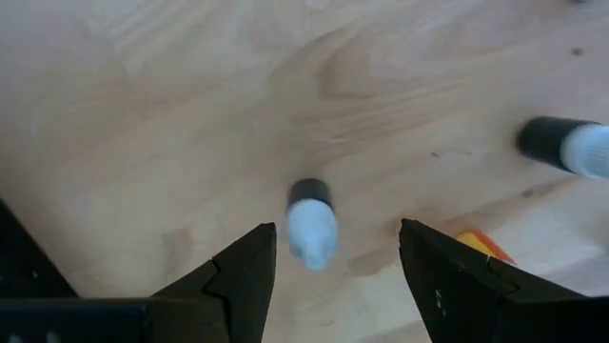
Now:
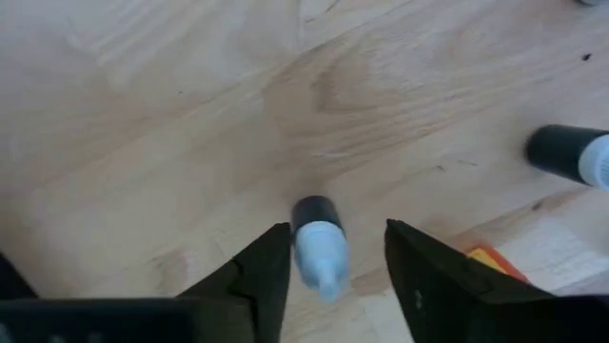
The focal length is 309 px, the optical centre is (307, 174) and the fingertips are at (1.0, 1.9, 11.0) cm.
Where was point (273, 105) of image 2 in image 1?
[278, 92]
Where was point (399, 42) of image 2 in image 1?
[397, 34]
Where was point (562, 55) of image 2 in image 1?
[554, 50]
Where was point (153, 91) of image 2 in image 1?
[165, 77]
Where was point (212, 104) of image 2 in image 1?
[220, 90]
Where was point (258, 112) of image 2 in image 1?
[263, 99]
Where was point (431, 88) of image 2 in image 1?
[428, 78]
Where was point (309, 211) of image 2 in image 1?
[303, 192]
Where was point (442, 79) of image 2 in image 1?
[439, 70]
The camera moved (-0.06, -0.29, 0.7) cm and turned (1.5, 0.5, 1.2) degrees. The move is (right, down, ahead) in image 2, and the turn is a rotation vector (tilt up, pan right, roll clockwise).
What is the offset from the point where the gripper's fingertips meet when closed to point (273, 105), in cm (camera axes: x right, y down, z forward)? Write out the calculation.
Same point in image 1: (278, 92)
Lens distortion: small
Corrected for the turn = (278, 92) rotated by (-1.5, -0.5, -1.2) degrees = (274, 101)
Disparity in y = 101 - 105 = -4 px, too small to triangulate
Estimated depth ≈ 11.2 cm
Right of the camera = (x - centre x) × depth / focal length = (273 - 307) × 11.2 / 309 = -1.2 cm
Down from the camera = (y - centre y) × depth / focal length = (105 - 174) × 11.2 / 309 = -2.5 cm
Offset = (right, down, depth) - fingertips = (-1.2, -2.5, 11.2) - (1.0, 1.9, 11.0) = (-2.2, -4.4, 0.2) cm
Between the fingers? no
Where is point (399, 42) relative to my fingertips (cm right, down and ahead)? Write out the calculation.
Same point in image 1: (397, 34)
Lens distortion: small
Corrected for the turn = (397, 34) rotated by (-1.5, -0.5, -1.2) degrees = (390, 42)
Disparity in x = 390 - 399 = -9 px, too small to triangulate
Estimated depth ≈ 10.8 cm
Right of the camera = (x - centre x) × depth / focal length = (399 - 307) × 10.8 / 309 = 3.2 cm
Down from the camera = (y - centre y) × depth / focal length = (42 - 174) × 10.8 / 309 = -4.6 cm
Offset = (right, down, depth) - fingertips = (3.2, -4.6, 10.8) - (1.0, 1.9, 11.0) = (2.2, -6.5, -0.2) cm
Between the fingers? no
